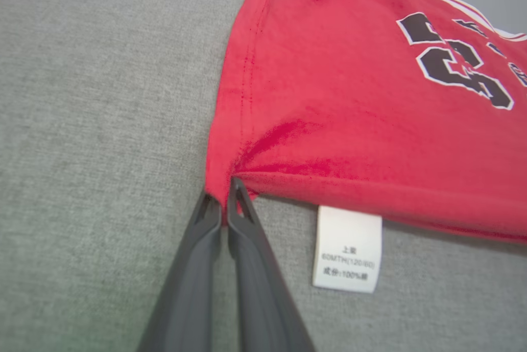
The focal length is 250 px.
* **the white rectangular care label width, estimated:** 0.028m
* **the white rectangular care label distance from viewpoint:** 0.099m
